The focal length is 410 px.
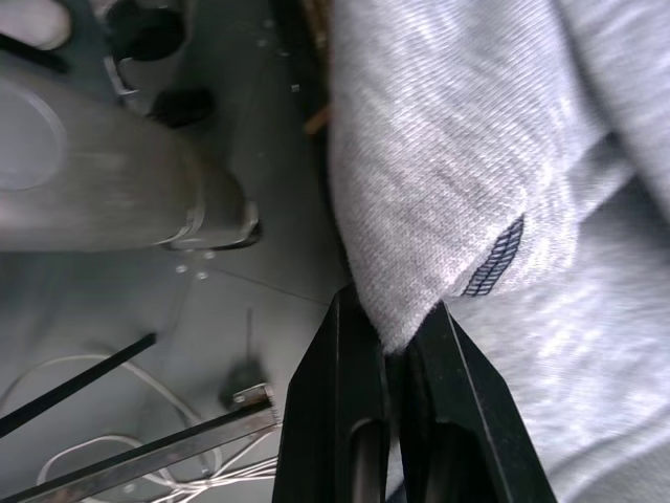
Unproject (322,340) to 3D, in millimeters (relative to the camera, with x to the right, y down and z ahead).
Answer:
(-1, 15, 68)

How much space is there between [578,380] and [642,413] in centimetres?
1.7

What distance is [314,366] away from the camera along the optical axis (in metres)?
0.066

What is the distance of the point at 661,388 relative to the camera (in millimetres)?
102

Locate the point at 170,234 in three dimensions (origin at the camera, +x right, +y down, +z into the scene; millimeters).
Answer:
(-106, -11, 274)

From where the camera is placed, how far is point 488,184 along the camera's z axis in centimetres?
6.9

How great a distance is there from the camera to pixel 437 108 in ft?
0.231

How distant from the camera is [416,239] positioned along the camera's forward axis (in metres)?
0.067

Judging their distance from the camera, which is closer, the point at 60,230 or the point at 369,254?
the point at 369,254

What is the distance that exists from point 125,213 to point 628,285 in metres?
0.224

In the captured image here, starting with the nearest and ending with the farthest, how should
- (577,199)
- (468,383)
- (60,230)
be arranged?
(468,383) → (577,199) → (60,230)

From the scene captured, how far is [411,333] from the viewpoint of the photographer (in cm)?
6.8

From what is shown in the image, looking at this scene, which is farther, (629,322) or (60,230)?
(60,230)

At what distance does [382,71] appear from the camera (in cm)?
7.0

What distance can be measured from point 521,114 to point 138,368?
795 mm

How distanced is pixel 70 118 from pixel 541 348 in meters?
0.218

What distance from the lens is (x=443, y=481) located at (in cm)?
6.2

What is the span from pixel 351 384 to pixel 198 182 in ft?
0.823

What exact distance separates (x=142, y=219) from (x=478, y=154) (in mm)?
215

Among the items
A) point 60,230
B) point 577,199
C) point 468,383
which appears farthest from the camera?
point 60,230

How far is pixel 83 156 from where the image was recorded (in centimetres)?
19.8

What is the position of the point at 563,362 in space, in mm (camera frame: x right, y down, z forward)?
(59, 28, 103)

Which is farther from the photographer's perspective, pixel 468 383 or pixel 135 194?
pixel 135 194
